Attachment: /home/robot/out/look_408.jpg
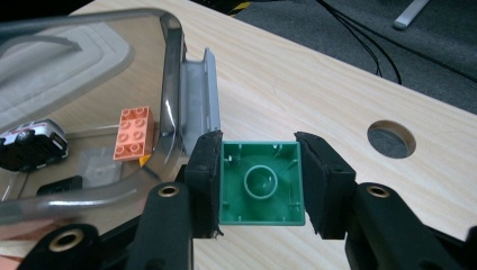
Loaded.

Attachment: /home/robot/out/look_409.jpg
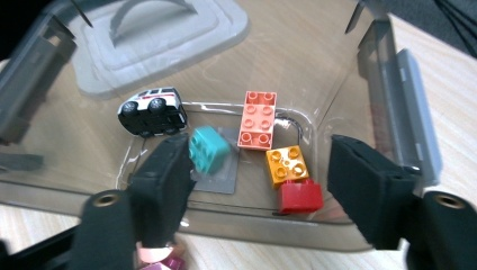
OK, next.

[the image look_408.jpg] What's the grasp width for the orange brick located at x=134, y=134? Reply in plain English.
Just about 1.4 inches.
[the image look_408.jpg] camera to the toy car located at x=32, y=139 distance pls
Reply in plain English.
It's roughly 9.4 inches from the lens.
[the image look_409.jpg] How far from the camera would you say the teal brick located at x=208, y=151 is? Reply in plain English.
It's roughly 9.1 inches from the lens.
